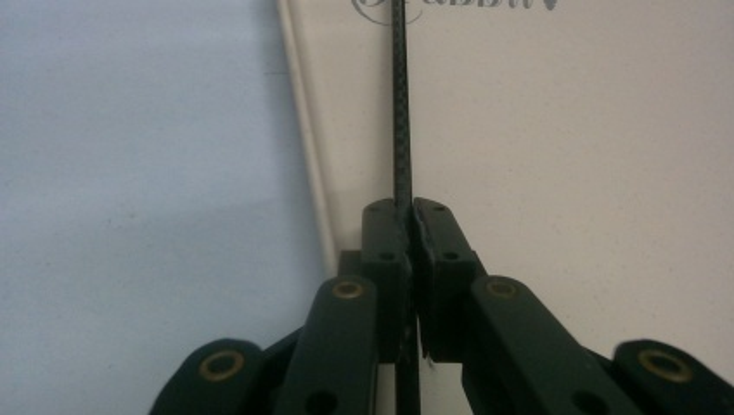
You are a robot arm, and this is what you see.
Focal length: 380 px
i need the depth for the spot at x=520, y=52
15.5 cm
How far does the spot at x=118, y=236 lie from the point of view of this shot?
10.1 cm
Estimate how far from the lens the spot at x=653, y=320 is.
13.4 cm
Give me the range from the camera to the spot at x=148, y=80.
11.5 cm
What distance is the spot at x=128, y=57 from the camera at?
11.5 cm
